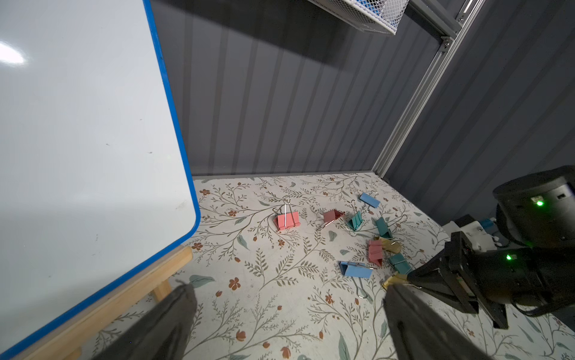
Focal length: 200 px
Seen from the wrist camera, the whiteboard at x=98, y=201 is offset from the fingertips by 0.14 meters to the left.
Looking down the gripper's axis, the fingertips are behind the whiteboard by 0.07 meters.
